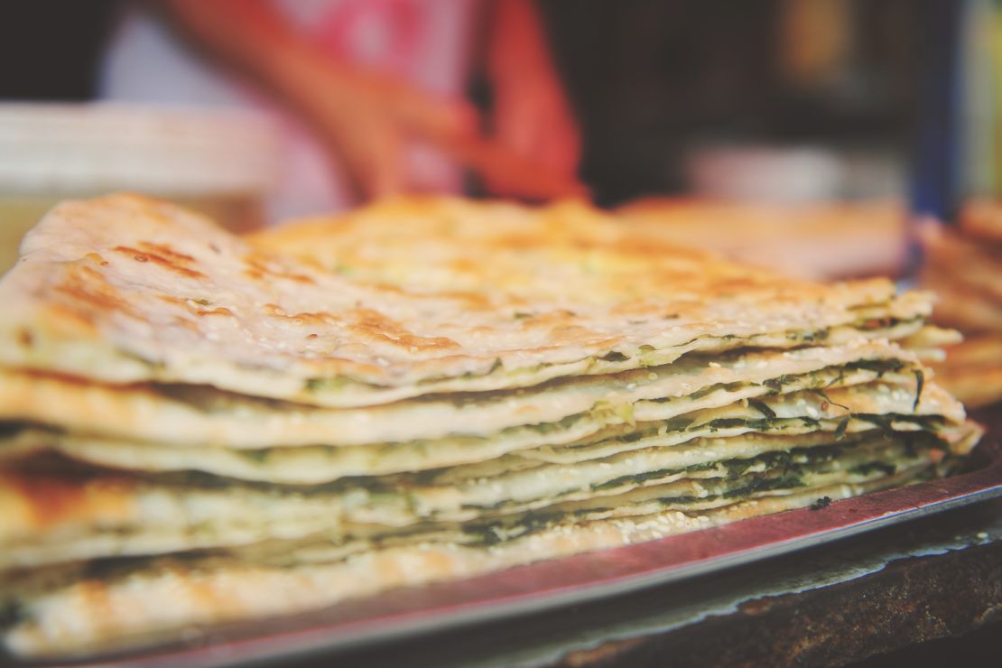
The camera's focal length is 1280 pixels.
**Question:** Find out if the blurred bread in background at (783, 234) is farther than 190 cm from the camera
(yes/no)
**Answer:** no

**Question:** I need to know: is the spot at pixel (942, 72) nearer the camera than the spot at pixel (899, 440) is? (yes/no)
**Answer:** no

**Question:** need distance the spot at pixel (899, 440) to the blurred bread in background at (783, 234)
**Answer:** The distance is about 46.9 cm.

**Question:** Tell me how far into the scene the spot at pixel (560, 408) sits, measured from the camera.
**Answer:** Around 56.9 cm.

